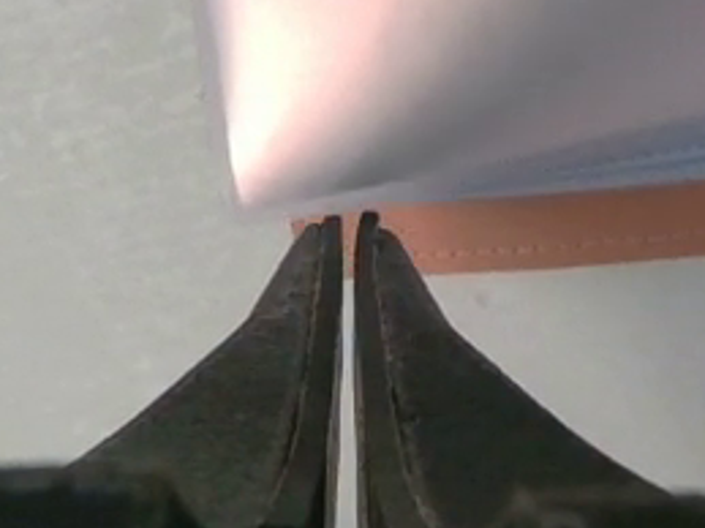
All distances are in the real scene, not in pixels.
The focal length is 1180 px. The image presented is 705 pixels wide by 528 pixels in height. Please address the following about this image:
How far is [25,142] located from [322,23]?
0.08 meters

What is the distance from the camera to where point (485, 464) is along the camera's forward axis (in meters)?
0.08

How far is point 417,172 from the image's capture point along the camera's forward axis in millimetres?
140

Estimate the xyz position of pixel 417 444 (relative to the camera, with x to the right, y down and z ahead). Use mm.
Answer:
(4, 12, 82)

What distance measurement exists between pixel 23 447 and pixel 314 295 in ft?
0.46

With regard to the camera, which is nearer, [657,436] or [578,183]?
[578,183]

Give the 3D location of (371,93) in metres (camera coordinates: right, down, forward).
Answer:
(0.002, -0.020, 0.137)

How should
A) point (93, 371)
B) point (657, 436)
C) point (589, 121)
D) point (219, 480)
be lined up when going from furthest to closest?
1. point (93, 371)
2. point (657, 436)
3. point (589, 121)
4. point (219, 480)

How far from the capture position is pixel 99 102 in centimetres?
18.7

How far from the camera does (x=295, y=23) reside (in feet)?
0.45

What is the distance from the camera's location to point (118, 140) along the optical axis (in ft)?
0.62

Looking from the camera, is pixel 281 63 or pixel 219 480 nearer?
pixel 219 480

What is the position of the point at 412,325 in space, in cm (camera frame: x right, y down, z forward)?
(0.5, 0.5, 10.6)

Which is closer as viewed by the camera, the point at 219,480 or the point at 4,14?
the point at 219,480

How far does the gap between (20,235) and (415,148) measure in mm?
96

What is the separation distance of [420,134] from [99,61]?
0.07m

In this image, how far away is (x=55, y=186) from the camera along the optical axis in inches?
7.86

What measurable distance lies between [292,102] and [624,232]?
52 millimetres

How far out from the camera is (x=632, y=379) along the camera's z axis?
0.18 meters

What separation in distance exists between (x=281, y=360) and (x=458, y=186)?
0.164ft

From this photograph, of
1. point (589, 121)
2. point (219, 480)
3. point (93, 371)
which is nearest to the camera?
point (219, 480)

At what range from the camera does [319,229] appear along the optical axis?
0.14m

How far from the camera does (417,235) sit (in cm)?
17.2
